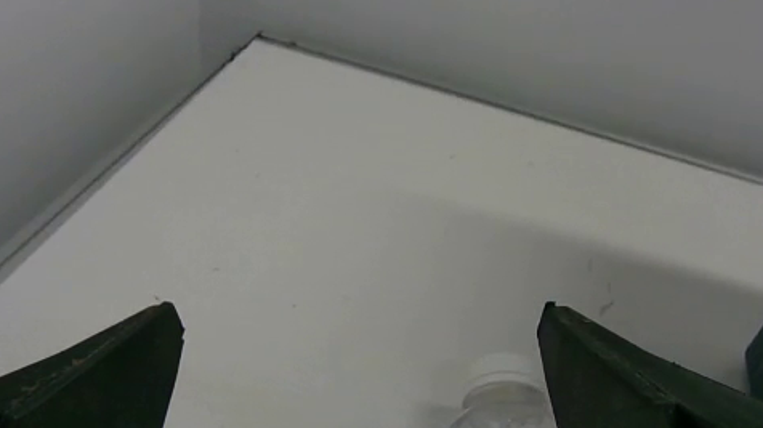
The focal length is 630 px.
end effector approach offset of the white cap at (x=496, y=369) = 0.060 m
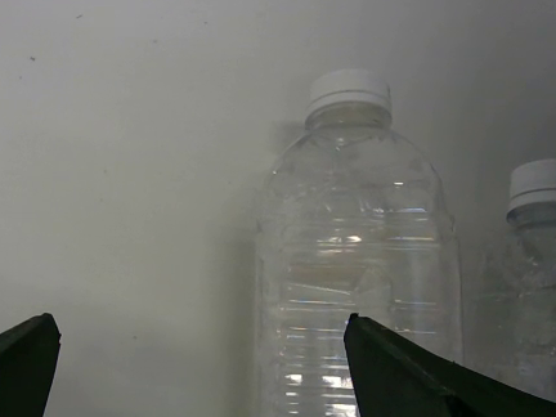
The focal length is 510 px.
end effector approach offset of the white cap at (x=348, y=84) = 0.122 m
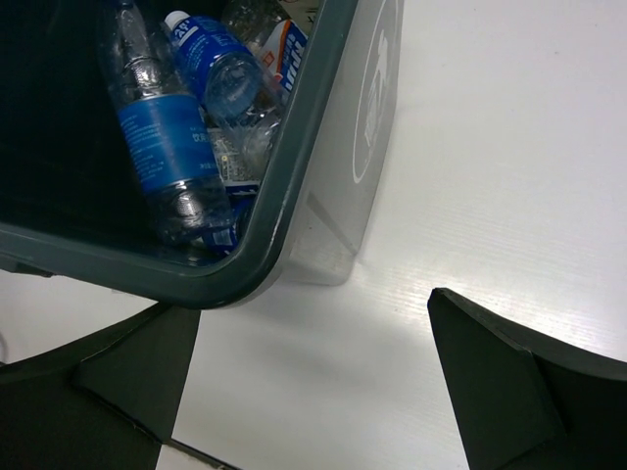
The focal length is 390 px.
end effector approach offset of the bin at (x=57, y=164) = 0.162 m
